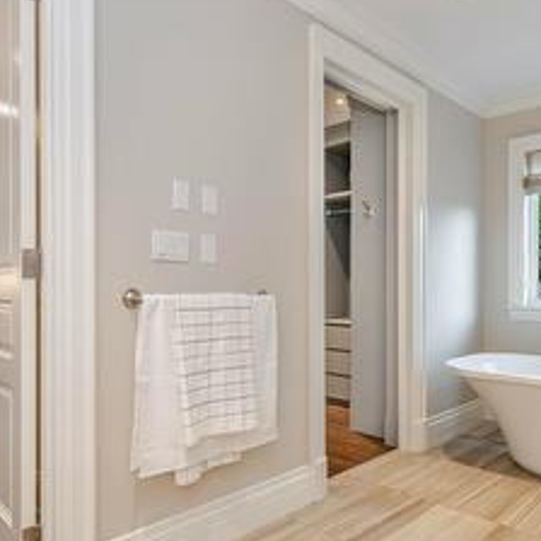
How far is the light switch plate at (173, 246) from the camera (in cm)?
176.1
